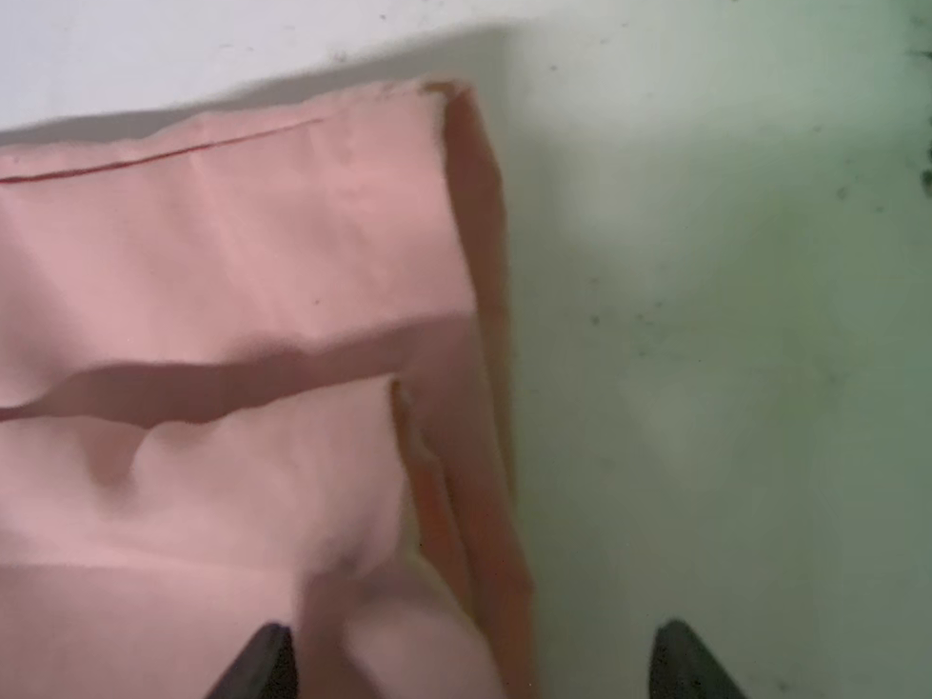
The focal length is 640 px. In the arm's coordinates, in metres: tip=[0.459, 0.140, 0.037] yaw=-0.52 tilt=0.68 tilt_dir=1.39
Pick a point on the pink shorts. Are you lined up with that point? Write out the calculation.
Pink shorts: at (9, 420)
Spot straight below the gripper: (493, 617)
Offset right in the image ≈ -0.087 m
Offset up in the image ≈ 0.032 m
Image right, in the arm's axes = (cos(yaw), sin(yaw)) = (cos(-0.52), sin(-0.52)) = (0.868, -0.497)
Image up, in the arm's axes = (-sin(yaw), cos(yaw)) = (0.497, 0.868)
Move = offset right × image right + offset up × image up = -0.087 × (0.868, -0.497) + 0.032 × (0.497, 0.868) = (-0.060, 0.071) m
Target = tip + move = (0.459, 0.140) + (-0.060, 0.071) = (0.399, 0.211) m
Distance to move = √((-0.060)² + 0.071²) = 0.093 m
Lined up (within 0.02 m)? 0.093 ≥ 0.02, so no
